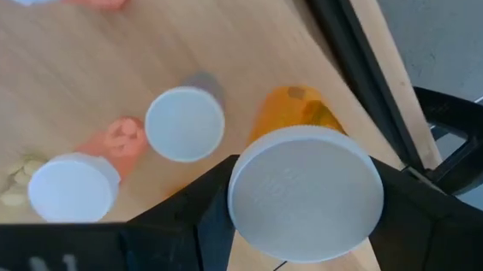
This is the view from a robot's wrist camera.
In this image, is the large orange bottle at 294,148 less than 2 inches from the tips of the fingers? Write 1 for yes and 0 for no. 1
